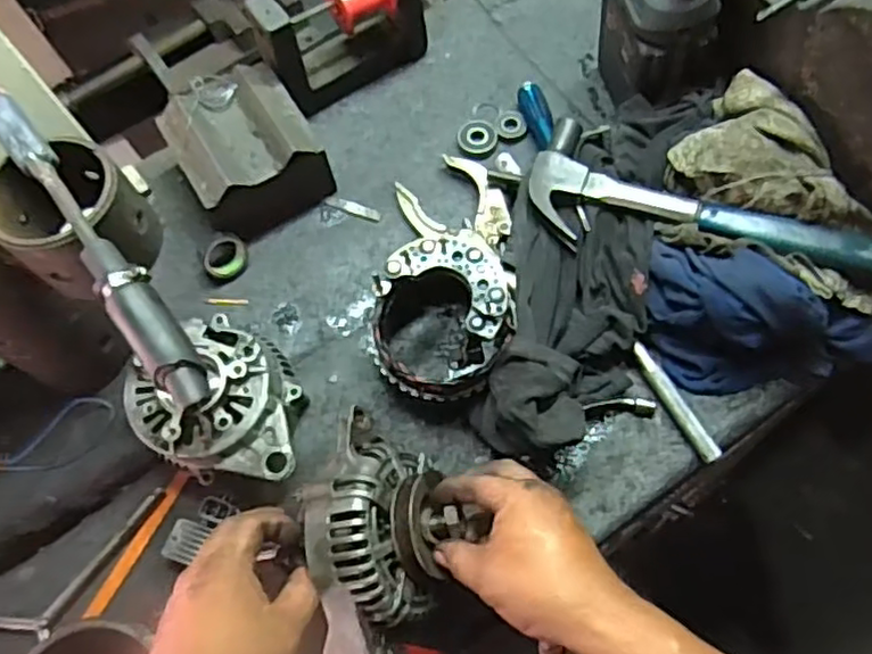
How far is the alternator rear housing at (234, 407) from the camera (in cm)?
62.1
